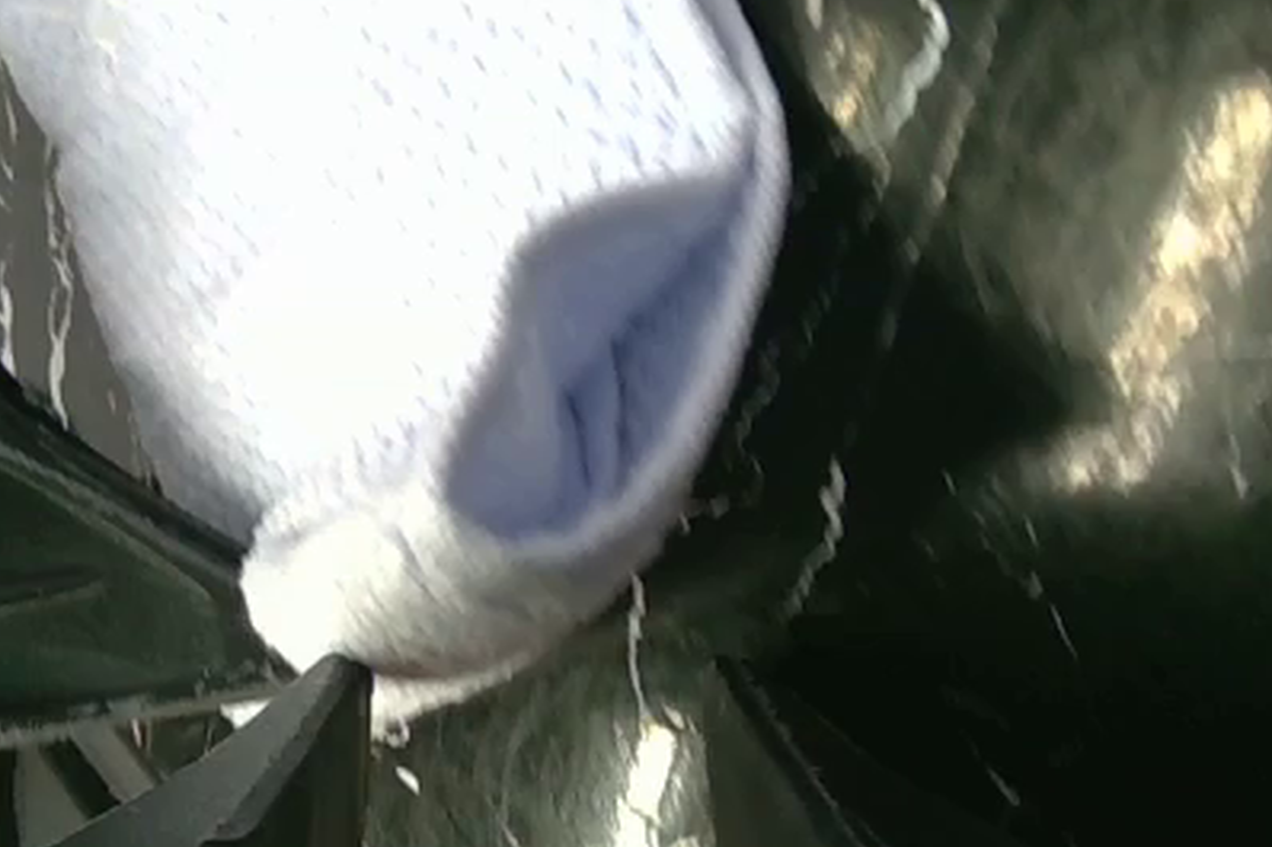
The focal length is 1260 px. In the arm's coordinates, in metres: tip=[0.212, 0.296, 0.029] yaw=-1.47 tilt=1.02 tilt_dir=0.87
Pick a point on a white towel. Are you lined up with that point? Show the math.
White towel: at (369, 30)
Where the gripper would land if lowered straight down: (654, 652)
Offset right in the picture ≈ -0.039 m
Offset up in the picture ≈ 0.079 m
Picture right, in the arm's axes = (cos(yaw), sin(yaw)) = (cos(-1.47), sin(-1.47)) = (0.101, -0.995)
Picture up, in the arm's axes = (-sin(yaw), cos(yaw)) = (0.995, 0.101)
Move = offset right × picture right + offset up × picture up = -0.039 × (0.101, -0.995) + 0.079 × (0.995, 0.101) = (0.075, 0.047) m
New position = tip + move = (0.212, 0.296) + (0.075, 0.047) = (0.287, 0.343) m
Length of the move = √(0.075² + 0.047²) = 0.089 m
Lined up (within 0.02 m)? 0.089 ≥ 0.02, so no
